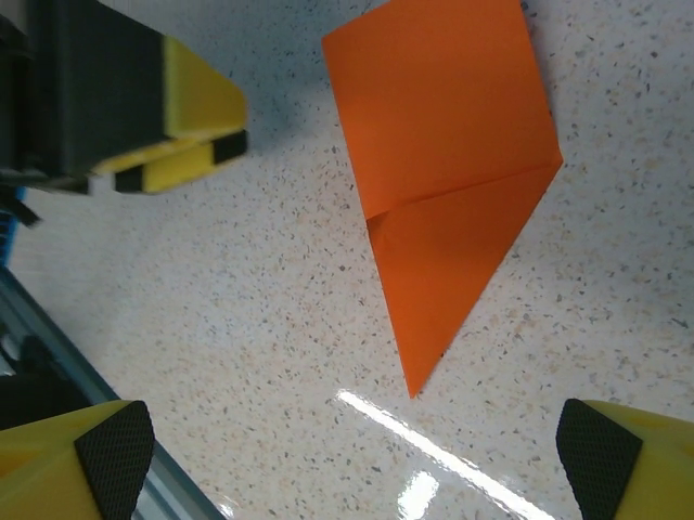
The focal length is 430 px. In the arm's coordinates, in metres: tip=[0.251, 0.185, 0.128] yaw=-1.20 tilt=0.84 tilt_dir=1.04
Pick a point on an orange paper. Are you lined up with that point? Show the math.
Orange paper: at (445, 141)
Spot straight below the gripper: (506, 375)
Gap right in the picture ≈ -0.016 m
Gap up in the picture ≈ 0.110 m
Picture right, in the arm's axes = (cos(yaw), sin(yaw)) = (cos(-1.20), sin(-1.20)) = (0.362, -0.932)
Picture up, in the arm's axes = (-sin(yaw), cos(yaw)) = (0.932, 0.362)
Move = gap right * picture right + gap up * picture up = -0.016 * (0.362, -0.932) + 0.110 * (0.932, 0.362) = (0.097, 0.055) m
Target = tip + move = (0.251, 0.185) + (0.097, 0.055) = (0.348, 0.240) m
Distance to move = sqrt(0.097^2 + 0.055^2) = 0.112 m
Lined up (within 0.02 m)? 0.112 >= 0.02, so no
